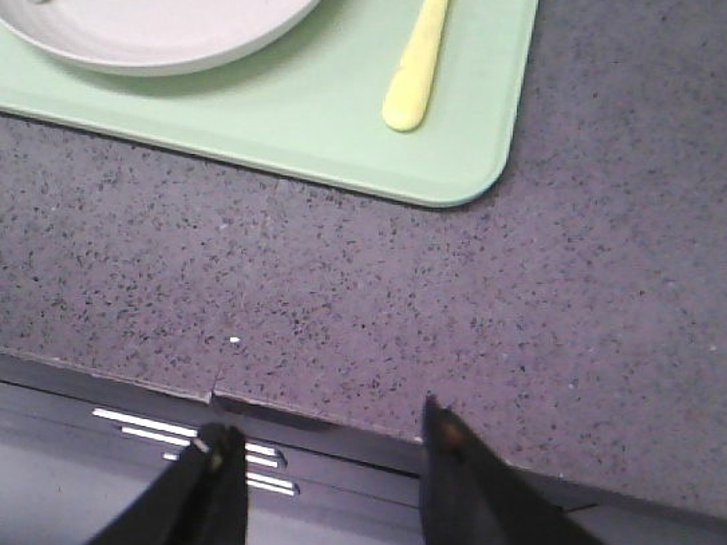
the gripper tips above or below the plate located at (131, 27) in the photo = Below
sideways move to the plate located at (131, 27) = Left 11.1 centimeters
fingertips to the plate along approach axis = 30.9 centimeters
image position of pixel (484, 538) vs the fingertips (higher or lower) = Lower
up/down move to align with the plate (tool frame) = Up 7.6 centimeters
